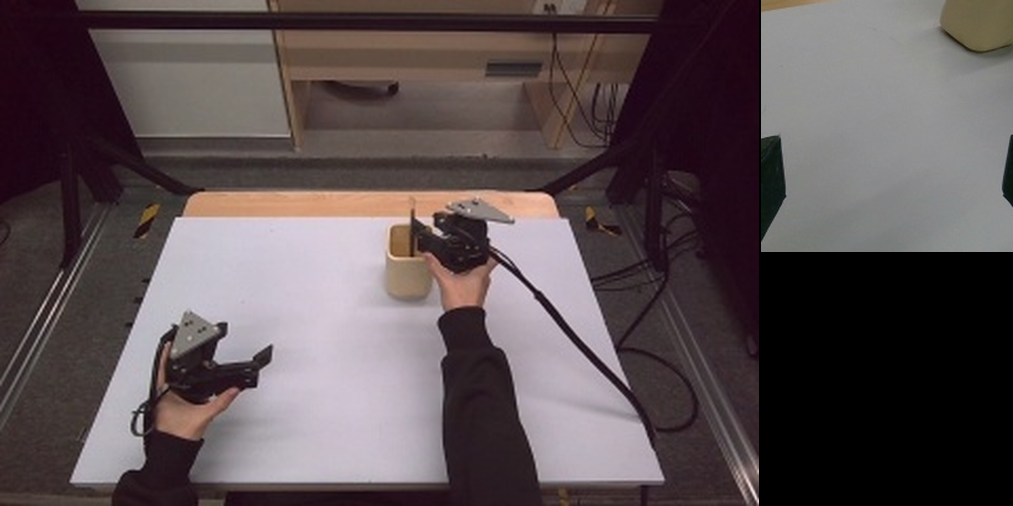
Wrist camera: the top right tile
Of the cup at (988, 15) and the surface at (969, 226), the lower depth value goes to the surface at (969, 226).
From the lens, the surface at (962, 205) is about 7 inches away.
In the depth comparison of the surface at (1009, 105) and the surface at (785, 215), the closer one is the surface at (785, 215).
